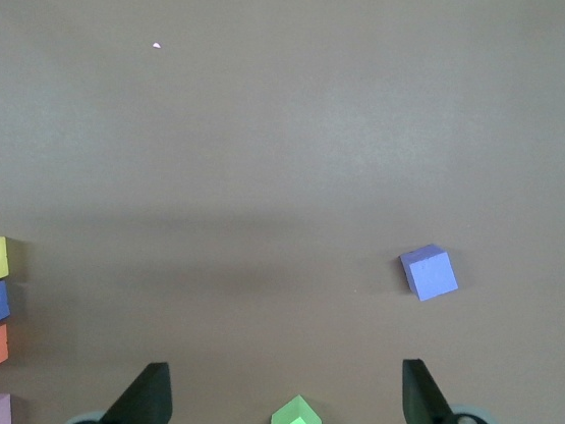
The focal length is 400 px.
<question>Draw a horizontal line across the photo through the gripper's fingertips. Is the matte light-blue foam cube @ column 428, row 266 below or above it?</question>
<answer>Above.</answer>
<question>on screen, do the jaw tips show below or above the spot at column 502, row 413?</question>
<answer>Above.</answer>
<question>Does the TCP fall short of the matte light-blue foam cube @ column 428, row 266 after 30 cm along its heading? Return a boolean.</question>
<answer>True</answer>
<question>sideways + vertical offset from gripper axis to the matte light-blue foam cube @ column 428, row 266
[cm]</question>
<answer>Right: 18.0 cm / down: 5.2 cm.</answer>
